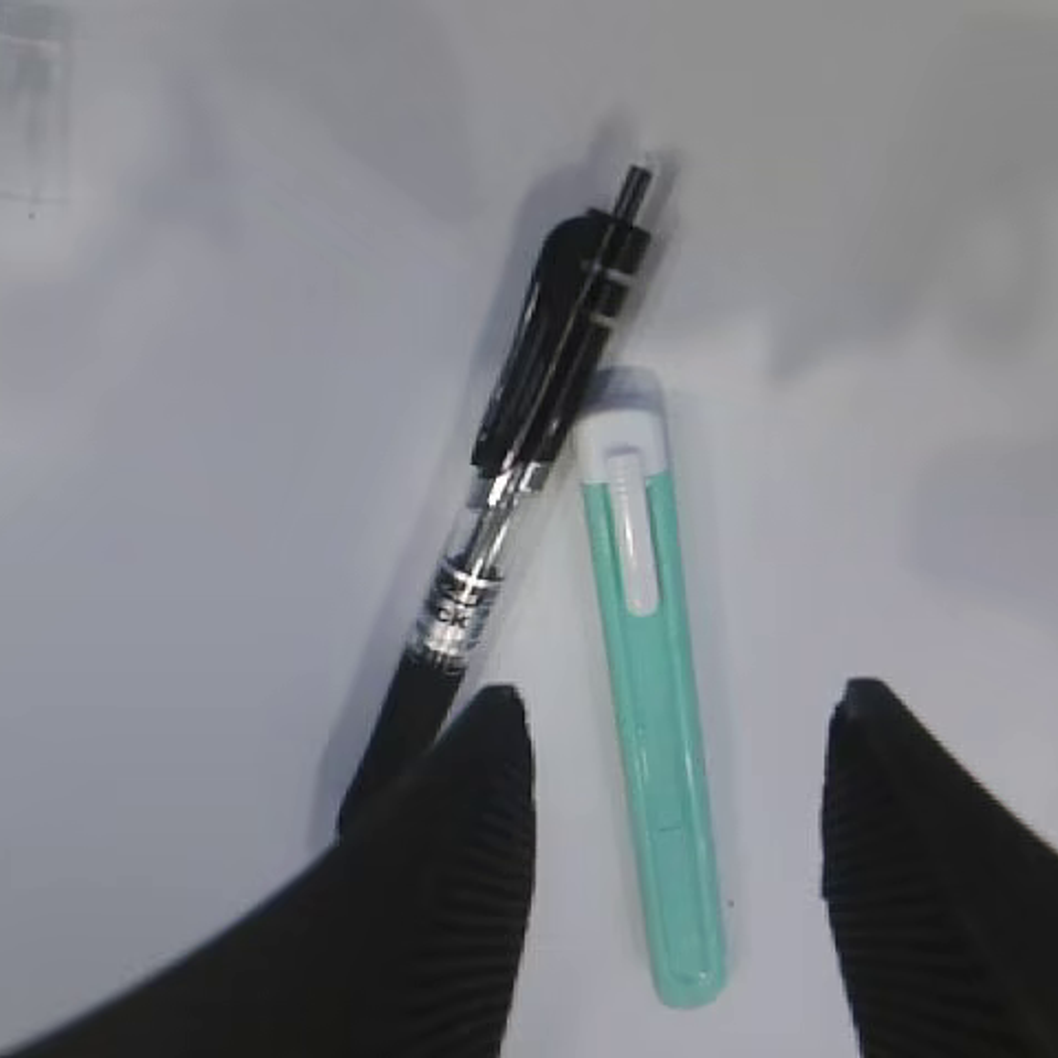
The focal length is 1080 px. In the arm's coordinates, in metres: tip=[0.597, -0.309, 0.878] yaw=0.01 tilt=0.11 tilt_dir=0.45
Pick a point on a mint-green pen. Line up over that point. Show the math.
Mint-green pen: pixel (620, 435)
Where the gripper would land: (628, 489)
Offset right in the picture ≈ -0.001 m
Offset up in the picture ≈ 0.009 m
Picture right, in the arm's axes = (cos(yaw), sin(yaw)) = (cos(0.01), sin(0.01)) = (1.000, 0.010)
Picture up, in the arm's axes = (-sin(yaw), cos(yaw)) = (-0.010, 1.000)
Move = offset right × picture right + offset up × picture up = -0.001 × (1.000, 0.010) + 0.009 × (-0.010, 1.000) = (-0.001, 0.009) m
New position = tip + move = (0.597, -0.309) + (-0.001, 0.009) = (0.596, -0.300) m
Length of the move = √((-0.001)² + 0.009²) = 0.009 m
Lined up already (within 0.02 m)? 0.009 < 0.02, so yes
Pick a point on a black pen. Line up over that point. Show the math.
Black pen: pixel (589, 258)
Where the gripper would land: (628, 489)
Offset right in the picture ≈ -0.006 m
Offset up in the picture ≈ 0.037 m
Picture right, in the arm's axes = (cos(yaw), sin(yaw)) = (cos(0.01), sin(0.01)) = (1.000, 0.010)
Picture up, in the arm's axes = (-sin(yaw), cos(yaw)) = (-0.010, 1.000)
Move = offset right × picture right + offset up × picture up = -0.006 × (1.000, 0.010) + 0.037 × (-0.010, 1.000) = (-0.006, 0.037) m
New position = tip + move = (0.597, -0.309) + (-0.006, 0.037) = (0.591, -0.272) m
Length of the move = √((-0.006)² + 0.037²) = 0.037 m
Lined up already (within 0.02 m)? 0.037 ≥ 0.02, so no
